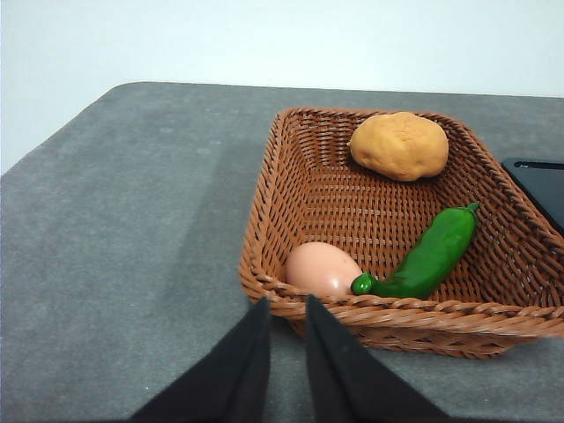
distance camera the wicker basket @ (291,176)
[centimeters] Approximately 35.2 centimeters.
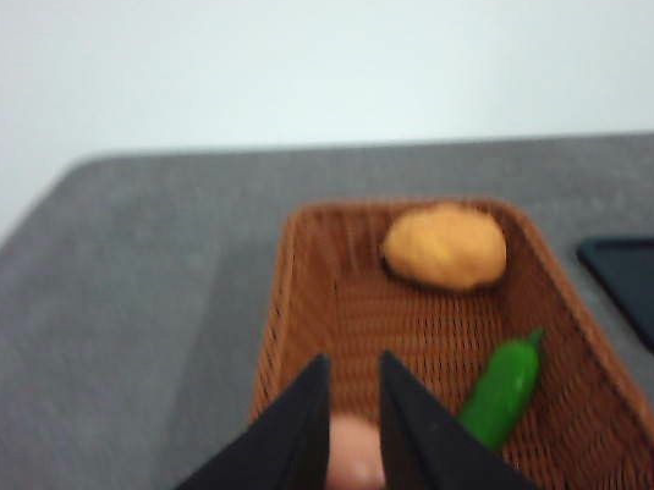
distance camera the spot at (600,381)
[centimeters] Approximately 29.3 centimeters.
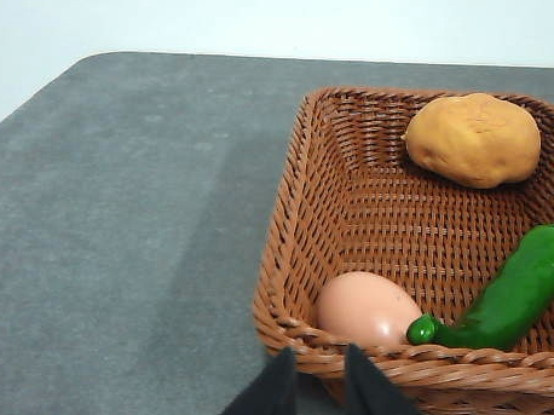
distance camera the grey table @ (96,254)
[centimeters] Approximately 35.1 centimeters.
